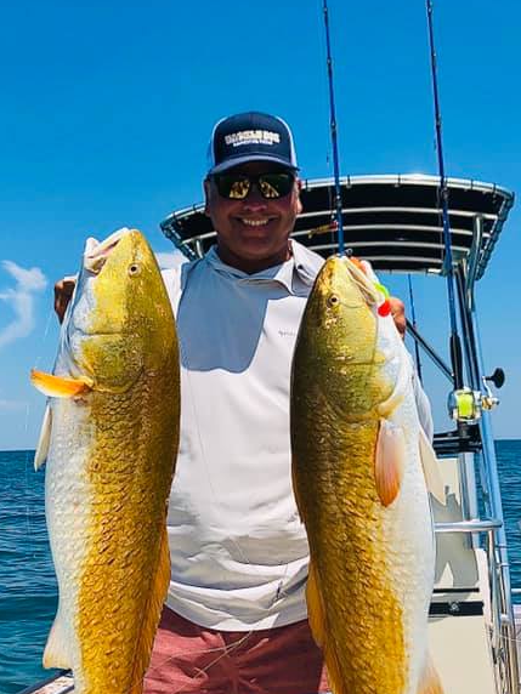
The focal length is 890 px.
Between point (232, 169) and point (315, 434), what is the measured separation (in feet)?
3.33

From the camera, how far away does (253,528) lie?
2.96 metres

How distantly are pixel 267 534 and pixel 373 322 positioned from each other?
84 centimetres

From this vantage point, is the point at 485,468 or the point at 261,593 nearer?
the point at 261,593

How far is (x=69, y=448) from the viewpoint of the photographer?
244cm

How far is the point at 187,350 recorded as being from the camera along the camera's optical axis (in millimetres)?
3125

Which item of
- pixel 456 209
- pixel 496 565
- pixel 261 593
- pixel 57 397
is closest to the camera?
pixel 57 397

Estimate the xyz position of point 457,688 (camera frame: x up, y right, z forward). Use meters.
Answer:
(-2.03, 1.17, 5.43)

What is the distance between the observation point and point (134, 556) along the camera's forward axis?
249 cm

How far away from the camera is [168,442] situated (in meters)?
2.56

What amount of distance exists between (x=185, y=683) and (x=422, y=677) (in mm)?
871

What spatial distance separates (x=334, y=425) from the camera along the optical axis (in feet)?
8.37

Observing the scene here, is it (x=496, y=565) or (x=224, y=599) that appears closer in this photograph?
(x=224, y=599)

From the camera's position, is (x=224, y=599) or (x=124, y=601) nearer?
(x=124, y=601)

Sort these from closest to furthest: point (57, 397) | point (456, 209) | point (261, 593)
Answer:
1. point (57, 397)
2. point (261, 593)
3. point (456, 209)

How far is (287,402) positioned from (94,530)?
864mm

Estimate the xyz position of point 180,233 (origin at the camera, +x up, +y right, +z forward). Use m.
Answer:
(0.86, -0.60, 6.62)

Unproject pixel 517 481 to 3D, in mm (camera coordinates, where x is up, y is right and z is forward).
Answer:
(-5722, 11028, 38651)

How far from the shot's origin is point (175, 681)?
3.08 m

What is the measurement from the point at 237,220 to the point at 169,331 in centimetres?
72

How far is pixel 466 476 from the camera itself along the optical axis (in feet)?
20.3

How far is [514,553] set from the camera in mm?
17334

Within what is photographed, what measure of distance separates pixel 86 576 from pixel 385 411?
0.95 metres
